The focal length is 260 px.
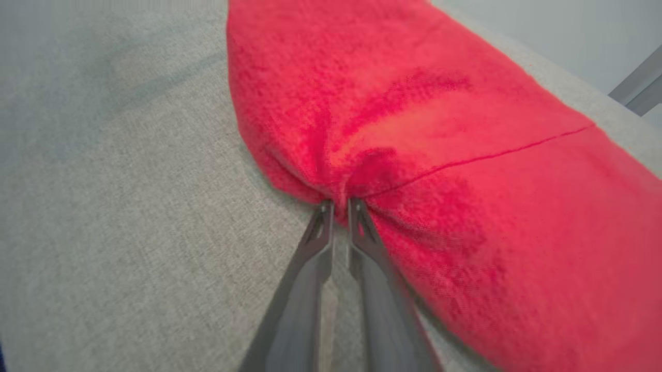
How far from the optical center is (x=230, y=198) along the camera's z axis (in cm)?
12.6

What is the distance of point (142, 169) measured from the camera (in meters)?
0.133

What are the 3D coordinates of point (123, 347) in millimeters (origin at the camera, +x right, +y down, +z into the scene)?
(-80, 63, 95)

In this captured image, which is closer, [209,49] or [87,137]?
[87,137]

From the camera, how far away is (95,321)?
0.099 m

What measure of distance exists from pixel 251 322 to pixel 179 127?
0.115 metres

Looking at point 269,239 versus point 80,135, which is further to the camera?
point 80,135

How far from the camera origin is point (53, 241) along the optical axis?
0.114 meters

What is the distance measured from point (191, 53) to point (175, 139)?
0.082 meters

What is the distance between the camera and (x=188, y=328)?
98mm

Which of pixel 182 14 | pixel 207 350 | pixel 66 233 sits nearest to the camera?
pixel 207 350

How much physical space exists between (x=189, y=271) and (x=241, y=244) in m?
0.024

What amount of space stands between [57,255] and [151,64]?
13.3cm

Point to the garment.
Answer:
(440, 129)

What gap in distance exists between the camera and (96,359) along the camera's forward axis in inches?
3.65

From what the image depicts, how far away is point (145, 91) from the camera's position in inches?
6.36

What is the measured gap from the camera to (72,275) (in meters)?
0.107

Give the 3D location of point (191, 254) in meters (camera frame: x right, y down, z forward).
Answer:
(-0.062, 0.031, 0.112)
